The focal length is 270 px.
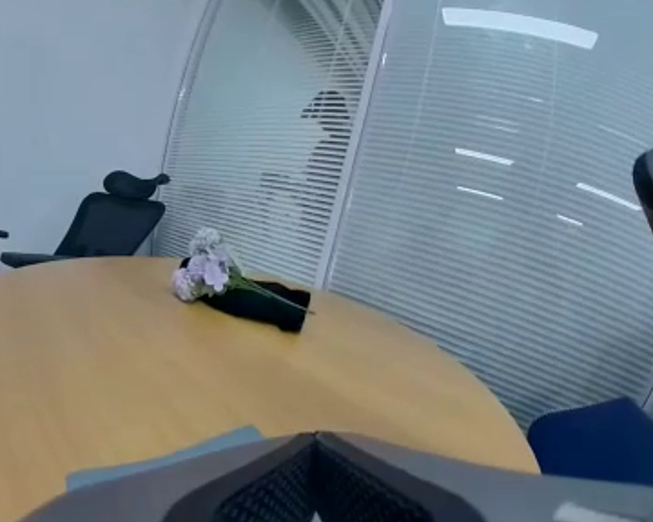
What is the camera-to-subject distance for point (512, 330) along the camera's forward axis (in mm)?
663

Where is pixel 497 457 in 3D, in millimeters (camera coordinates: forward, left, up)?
(260, -221, -239)

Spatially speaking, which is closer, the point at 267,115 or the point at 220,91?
the point at 267,115

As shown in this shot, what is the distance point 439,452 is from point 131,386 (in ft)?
1.144

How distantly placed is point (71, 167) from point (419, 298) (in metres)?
1.673

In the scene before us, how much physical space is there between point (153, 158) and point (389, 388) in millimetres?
1593

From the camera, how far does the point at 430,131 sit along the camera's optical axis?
30.65 inches

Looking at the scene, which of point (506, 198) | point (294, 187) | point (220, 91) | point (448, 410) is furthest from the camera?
point (220, 91)

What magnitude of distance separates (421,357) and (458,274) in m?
0.318

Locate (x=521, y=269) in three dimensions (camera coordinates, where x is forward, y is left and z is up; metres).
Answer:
(0.664, -0.529, -0.009)

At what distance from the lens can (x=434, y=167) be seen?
776mm

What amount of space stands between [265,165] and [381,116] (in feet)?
1.524

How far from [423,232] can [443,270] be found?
0.125 m

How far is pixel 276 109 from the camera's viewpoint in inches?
40.45

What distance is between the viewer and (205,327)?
416 millimetres

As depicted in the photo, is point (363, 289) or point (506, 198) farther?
point (363, 289)

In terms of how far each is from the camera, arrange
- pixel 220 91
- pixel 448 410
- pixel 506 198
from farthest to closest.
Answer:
pixel 220 91 → pixel 506 198 → pixel 448 410

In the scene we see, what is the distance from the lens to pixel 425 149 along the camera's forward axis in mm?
786

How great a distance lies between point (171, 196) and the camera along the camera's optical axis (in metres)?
1.338

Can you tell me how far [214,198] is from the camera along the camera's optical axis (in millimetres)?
1176

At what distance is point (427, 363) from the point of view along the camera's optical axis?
511 millimetres

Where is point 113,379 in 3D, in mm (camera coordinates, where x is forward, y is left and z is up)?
(224, 225, -119)

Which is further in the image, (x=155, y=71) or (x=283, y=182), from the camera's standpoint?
(x=155, y=71)
